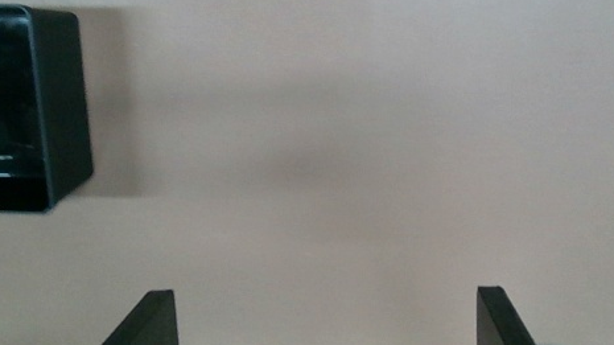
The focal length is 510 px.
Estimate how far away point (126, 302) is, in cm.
73.6
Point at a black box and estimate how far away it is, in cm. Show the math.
Position in the image: (12, 139)
Edges: (13, 5), (13, 210)
Size in pixels = 210 - 5 = 205 px
Physical size ~ 25.3 cm
Depth = focal length * physical size / size in pixels = 510 * 25.3 / 205 = 62.9 cm
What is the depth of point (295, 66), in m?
0.644
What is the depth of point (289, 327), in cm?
72.2
